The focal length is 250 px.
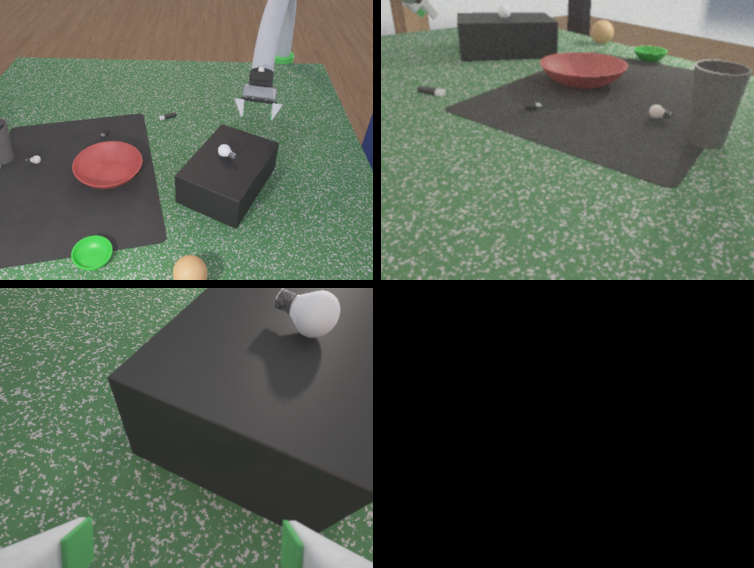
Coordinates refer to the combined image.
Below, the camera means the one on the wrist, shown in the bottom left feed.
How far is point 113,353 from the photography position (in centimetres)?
31.2

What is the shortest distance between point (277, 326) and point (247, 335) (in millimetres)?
29

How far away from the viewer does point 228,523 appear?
18.7 cm

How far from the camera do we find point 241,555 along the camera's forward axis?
0.17 meters

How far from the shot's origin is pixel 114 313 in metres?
0.36

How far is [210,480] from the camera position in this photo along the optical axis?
186mm

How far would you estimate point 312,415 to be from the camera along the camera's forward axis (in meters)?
0.14

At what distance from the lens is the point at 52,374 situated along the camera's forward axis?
0.29 m

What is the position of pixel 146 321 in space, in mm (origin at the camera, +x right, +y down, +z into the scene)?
(-52, -143, 354)

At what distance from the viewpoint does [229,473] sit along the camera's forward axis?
6.50 inches

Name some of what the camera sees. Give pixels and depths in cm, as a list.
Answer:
- bulb (310, 310): 16.5 cm
- box (268, 395): 14.7 cm

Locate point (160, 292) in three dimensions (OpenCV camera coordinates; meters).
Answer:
(-0.038, -0.209, 0.405)

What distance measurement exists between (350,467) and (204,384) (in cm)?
9.2
